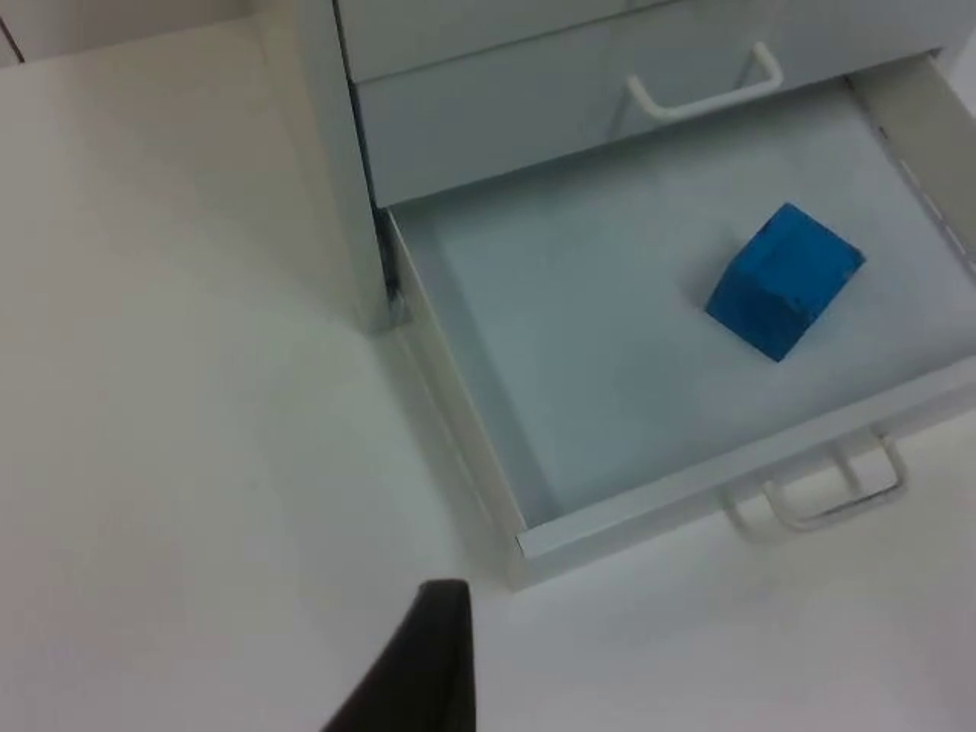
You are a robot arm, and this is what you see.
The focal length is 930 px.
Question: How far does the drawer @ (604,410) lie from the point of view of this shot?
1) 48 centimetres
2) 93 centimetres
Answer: 1

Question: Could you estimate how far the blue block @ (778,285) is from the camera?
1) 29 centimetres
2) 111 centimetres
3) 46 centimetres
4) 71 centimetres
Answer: 3

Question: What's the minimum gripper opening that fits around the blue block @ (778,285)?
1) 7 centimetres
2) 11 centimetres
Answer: 1

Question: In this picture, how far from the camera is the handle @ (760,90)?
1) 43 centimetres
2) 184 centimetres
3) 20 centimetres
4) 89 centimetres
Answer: 1

